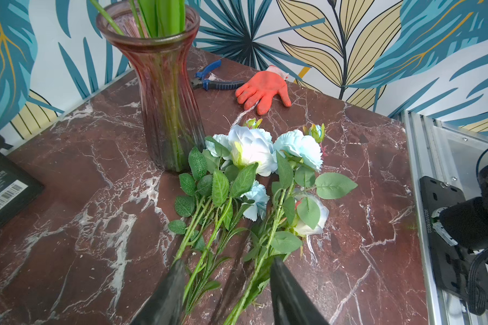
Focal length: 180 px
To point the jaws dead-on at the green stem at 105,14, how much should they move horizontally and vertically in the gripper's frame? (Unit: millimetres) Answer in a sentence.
Move the gripper 115 mm to the left and 127 mm up.
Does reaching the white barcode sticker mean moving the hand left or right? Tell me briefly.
Hmm, left.
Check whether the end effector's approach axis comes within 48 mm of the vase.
no
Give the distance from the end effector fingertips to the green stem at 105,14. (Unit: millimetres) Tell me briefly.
approx 229 mm
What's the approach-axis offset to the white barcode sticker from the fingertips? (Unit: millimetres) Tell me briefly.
About 150 mm along the axis.
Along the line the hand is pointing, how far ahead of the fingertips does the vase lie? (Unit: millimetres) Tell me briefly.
Approximately 186 mm.
